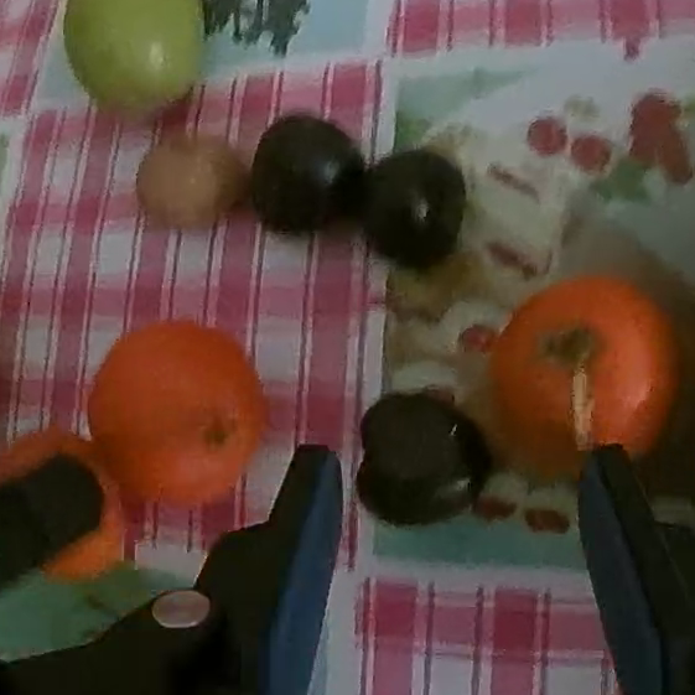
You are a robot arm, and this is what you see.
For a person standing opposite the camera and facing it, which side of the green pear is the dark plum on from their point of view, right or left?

Left

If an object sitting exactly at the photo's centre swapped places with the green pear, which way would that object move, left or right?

Left

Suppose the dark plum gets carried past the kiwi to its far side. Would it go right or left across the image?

Left

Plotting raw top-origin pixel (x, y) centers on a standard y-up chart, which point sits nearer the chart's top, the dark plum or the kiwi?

The dark plum

